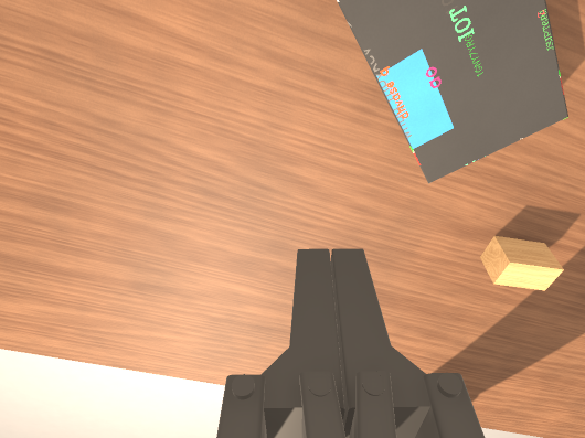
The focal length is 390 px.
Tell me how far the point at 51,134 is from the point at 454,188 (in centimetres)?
24.0

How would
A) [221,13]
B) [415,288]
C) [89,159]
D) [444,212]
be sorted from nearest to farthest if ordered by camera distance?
[221,13], [89,159], [444,212], [415,288]

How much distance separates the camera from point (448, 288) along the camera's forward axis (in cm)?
30.3

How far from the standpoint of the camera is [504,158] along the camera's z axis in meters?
0.231

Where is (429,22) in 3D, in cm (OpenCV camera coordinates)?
(5.8, -8.3, 16.8)

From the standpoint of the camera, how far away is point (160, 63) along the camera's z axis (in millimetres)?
200

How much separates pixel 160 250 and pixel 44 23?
0.148m

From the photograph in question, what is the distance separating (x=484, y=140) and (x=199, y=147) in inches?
6.11

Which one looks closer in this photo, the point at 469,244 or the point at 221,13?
the point at 221,13

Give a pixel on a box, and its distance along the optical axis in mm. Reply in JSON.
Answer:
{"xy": [456, 57], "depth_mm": 177}

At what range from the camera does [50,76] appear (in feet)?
0.673

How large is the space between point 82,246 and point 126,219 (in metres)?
0.046

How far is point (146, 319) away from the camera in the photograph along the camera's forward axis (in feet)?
1.083

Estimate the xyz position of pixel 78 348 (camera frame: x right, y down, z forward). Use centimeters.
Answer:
(-19.7, 11.9, 35.8)

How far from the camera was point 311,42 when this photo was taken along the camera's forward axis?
0.634ft

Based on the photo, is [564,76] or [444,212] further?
[444,212]

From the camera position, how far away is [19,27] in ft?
0.627

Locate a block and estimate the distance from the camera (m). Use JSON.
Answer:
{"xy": [520, 263], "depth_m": 0.249}

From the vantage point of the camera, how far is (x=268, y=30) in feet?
0.624
